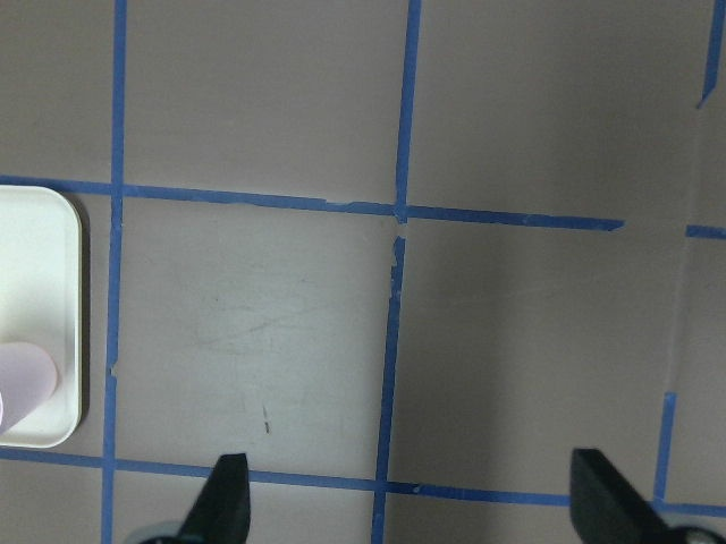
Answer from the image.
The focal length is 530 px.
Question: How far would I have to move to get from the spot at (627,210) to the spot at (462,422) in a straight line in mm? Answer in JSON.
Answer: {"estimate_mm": 227}

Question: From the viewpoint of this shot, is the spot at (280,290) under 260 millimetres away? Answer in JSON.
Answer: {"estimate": false}

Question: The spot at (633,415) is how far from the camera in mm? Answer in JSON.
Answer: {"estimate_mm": 453}

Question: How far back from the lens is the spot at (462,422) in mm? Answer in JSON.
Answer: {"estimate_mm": 458}

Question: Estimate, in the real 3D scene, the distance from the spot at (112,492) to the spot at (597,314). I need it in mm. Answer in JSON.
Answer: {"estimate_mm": 453}

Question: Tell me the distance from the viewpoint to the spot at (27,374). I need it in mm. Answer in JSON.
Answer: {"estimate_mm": 416}

